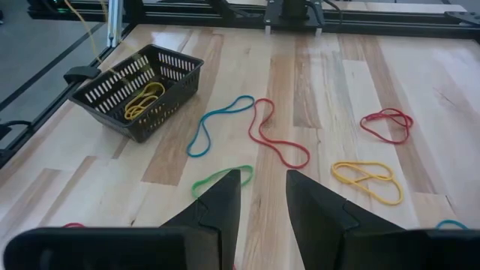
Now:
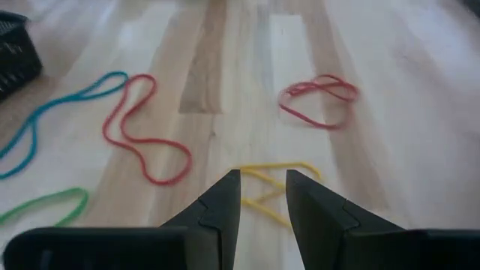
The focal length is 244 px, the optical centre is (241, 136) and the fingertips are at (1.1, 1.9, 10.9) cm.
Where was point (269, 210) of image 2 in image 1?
[363, 187]
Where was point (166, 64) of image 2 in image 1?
[276, 93]
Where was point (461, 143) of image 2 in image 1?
out of view
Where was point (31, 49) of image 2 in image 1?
[198, 79]
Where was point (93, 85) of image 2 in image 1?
[232, 103]
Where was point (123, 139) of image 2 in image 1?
[263, 139]
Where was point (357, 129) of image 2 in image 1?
[413, 145]
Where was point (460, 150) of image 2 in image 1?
out of view
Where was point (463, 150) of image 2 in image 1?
out of view
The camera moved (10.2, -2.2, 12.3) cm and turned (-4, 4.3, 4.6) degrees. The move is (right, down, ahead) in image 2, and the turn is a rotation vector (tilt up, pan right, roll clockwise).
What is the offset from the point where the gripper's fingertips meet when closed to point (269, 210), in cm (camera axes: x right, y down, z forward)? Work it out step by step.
In image 1: (363, 187)
Lens distortion: small
Corrected for the turn = (363, 187) rotated by (4, -4.3, -4.6) degrees = (343, 159)
Shift in x = 343 − 269 = 74 px
Pixels from centre = 343 − 241 = 102 px
Depth = (focal length × move right − pixels from centre × move ahead) / shift = (244 × 10.2 − 102 × 12.3) / 74 = (2488.8 − 1254.6) / 74 = 1234.2 / 74 = 16.7 cm
Right of the camera = (x − centre x) × depth / focal length = (269 − 241) × 16.7 / 244 = 1.9 cm
Down from the camera = (y − centre y) × depth / focal length = (210 − 136) × 16.7 / 244 = 5.1 cm
Offset = (right, down, depth) − fingertips = (1.9, 5.1, 16.7) − (1.1, 1.9, 10.9) = (0.8, 3.2, 5.8) cm
If I closed now, would that point be between the fingertips? no
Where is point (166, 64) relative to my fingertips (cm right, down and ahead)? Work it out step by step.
In image 1: (276, 93)
Lens distortion: small
Corrected for the turn = (276, 93) rotated by (4, -4.3, -4.6) degrees = (254, 74)
Shift in x = 254 − 166 = 88 px
Pixels from centre = 254 − 241 = 13 px
Depth = (focal length × move right − pixels from centre × move ahead) / shift = (244 × 10.2 − 13 × 12.3) / 88 = (2488.8 − 159.9) / 88 = 2328.9 / 88 = 26.5 cm
Right of the camera ≈ -8.3 cm
Down from the camera ≈ -7.9 cm
Offset = (right, down, depth) − fingertips = (-8.3, -7.9, 26.5) − (1.1, 1.9, 10.9) = (-9.4, -9.8, 15.6) cm
If I closed now, would that point be between the fingertips? no
